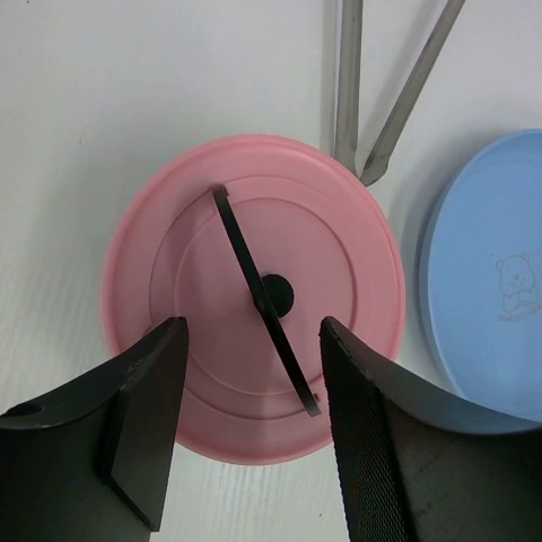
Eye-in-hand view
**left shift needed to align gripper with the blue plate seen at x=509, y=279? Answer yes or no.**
no

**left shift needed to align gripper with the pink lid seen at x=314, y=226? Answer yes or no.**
no

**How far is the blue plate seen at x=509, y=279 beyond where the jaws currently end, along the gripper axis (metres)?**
roughly 0.099 m

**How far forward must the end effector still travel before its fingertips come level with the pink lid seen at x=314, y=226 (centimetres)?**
roughly 3.6 cm

